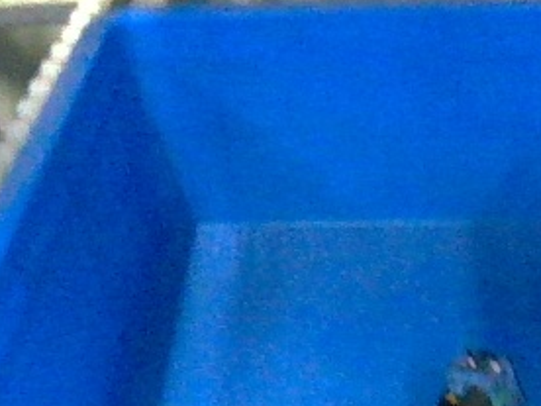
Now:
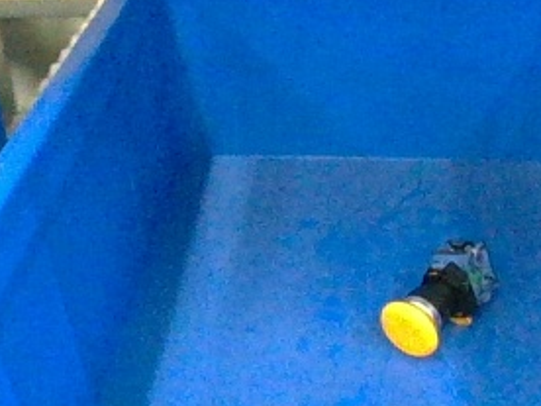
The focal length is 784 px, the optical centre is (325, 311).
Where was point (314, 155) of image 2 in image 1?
[311, 218]
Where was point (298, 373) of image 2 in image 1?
out of view
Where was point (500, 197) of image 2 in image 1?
[522, 270]
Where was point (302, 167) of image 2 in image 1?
[298, 232]
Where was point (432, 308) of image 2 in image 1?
out of view
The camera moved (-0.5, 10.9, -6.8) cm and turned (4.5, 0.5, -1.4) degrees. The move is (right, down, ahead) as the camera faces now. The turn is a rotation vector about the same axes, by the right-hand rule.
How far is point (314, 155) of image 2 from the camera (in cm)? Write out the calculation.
Same point in image 1: (311, 218)
Lens distortion: small
Corrected for the turn = (311, 218) rotated by (-4.5, -0.5, 1.4) degrees = (306, 280)
Parallax in y = 280 - 155 = 125 px
Pixels from centre = 280 - 311 = -31 px
Depth = (focal length · move down - pixels from centre · move ahead) / parallax = (784 · 10.9 - (-31) · (-6.8)) / 125 = (8545.6 - 210.8) / 125 = 8334.8 / 125 = 66.7 cm
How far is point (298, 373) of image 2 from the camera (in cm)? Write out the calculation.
Same point in image 1: out of view, so can't triangulate
Depth by eye ≈ 47.7 cm
